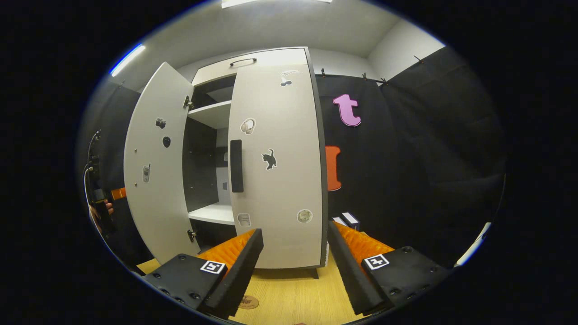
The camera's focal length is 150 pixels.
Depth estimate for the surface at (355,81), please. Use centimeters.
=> 92.6
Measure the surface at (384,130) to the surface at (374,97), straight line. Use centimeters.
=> 33.6
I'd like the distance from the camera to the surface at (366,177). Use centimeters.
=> 87.0
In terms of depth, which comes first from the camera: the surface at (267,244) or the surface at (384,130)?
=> surface at (267,244)
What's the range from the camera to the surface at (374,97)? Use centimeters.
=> 89.3
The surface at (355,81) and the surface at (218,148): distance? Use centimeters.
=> 118.9
